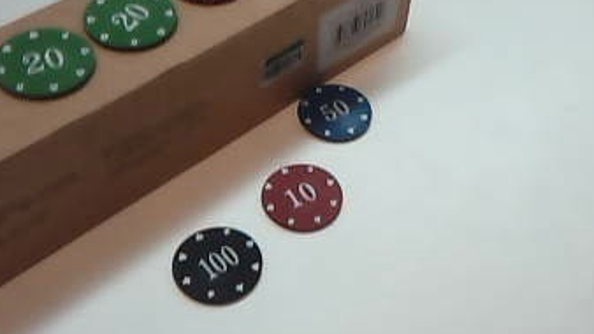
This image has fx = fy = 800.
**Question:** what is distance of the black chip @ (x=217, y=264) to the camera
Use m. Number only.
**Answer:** 0.348

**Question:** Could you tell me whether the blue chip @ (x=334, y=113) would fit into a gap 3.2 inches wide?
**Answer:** Yep.

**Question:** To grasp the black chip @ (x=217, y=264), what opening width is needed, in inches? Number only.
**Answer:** 1.5

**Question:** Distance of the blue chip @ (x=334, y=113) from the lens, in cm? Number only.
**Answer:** 41.1

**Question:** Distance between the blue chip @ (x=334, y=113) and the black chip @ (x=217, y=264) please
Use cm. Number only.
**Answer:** 10.5

